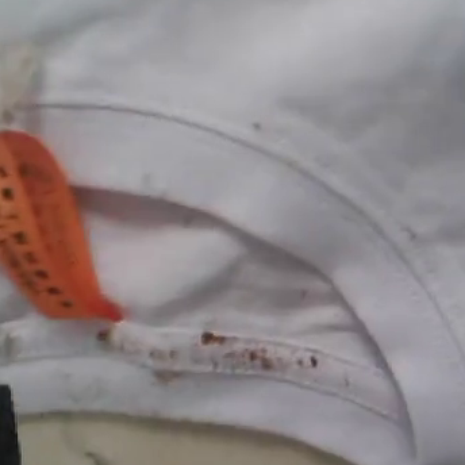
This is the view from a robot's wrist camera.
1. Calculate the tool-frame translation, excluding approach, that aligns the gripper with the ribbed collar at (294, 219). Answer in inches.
0.1 in right; 1.1 in up.
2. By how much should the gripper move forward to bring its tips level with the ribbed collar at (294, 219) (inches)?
About 1.6 in.
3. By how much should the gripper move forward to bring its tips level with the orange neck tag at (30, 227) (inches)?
About 1.4 in.
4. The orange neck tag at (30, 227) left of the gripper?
Yes.
